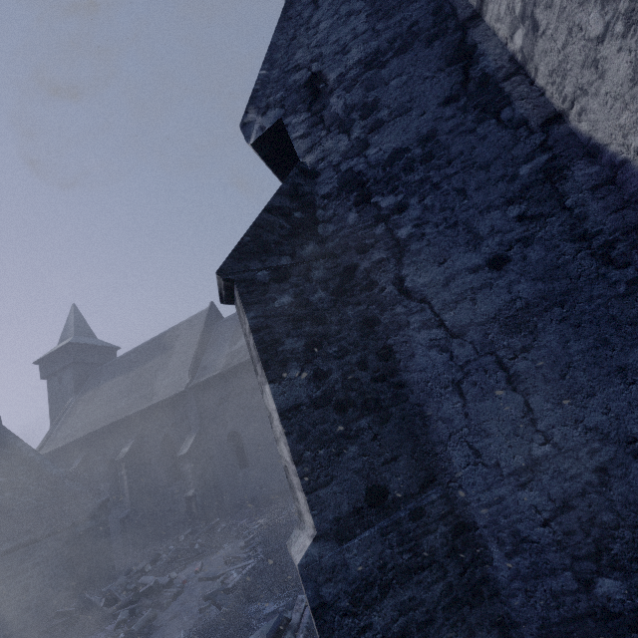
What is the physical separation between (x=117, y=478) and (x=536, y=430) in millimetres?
23054

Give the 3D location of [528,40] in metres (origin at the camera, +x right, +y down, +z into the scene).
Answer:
(1.93, -2.56, 2.93)

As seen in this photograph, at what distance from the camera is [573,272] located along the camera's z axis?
2746mm

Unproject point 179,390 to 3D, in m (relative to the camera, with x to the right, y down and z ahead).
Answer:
(-7.66, 3.92, 17.56)

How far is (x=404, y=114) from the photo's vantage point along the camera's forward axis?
3.56m

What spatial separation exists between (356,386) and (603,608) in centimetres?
239

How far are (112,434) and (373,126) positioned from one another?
22.3 metres

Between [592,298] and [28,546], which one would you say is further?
[28,546]

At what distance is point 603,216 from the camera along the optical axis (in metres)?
2.73

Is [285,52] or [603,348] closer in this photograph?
[603,348]

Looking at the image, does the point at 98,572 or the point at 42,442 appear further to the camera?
the point at 42,442

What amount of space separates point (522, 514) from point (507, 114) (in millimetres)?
3679

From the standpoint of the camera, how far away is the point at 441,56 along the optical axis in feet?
11.5

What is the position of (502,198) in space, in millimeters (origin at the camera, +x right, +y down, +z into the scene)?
(1760, -1150, 3053)

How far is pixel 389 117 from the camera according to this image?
3.62 metres

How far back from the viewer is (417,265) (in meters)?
3.24

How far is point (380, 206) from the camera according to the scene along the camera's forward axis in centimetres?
348

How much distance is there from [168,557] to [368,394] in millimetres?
13662

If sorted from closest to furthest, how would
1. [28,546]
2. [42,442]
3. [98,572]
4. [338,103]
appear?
[338,103]
[28,546]
[98,572]
[42,442]

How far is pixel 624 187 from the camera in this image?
267cm

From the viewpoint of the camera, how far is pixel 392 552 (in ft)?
8.31

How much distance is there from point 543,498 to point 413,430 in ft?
3.62

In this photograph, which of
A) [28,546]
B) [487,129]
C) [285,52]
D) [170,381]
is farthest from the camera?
[170,381]
